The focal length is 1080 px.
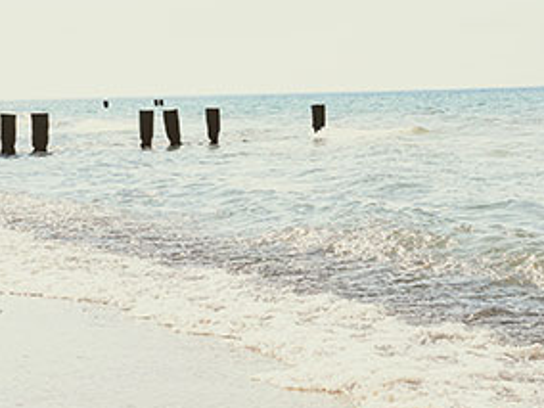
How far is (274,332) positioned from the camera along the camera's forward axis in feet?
20.0

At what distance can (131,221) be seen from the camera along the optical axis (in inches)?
510

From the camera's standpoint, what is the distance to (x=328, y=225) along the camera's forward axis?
1123cm

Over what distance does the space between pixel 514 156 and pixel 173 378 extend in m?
17.1

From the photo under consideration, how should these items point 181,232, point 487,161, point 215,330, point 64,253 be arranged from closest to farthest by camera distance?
point 215,330 < point 64,253 < point 181,232 < point 487,161

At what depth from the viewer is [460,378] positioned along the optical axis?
16.3ft

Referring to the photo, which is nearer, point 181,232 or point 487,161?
point 181,232

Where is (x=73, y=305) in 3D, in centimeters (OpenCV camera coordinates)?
(-129, 66, 700)

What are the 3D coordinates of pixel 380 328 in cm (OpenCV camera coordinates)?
(63, 73, 626)

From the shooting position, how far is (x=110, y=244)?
10581 millimetres

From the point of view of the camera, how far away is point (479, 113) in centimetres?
5768

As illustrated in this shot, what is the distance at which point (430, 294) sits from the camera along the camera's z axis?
7.51 m

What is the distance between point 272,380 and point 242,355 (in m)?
0.58

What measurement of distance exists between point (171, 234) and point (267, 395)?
6771mm

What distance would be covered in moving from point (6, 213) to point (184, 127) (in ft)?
144

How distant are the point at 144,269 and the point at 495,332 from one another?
343 centimetres

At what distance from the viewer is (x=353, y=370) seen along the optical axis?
16.7 ft

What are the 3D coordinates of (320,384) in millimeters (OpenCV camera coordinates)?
(223, 822, 4898)

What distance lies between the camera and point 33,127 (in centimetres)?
3486

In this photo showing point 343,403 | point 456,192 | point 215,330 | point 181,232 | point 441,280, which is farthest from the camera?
point 456,192

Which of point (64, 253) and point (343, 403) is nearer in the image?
point (343, 403)

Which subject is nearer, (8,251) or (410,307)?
(410,307)

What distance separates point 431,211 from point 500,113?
45319 mm
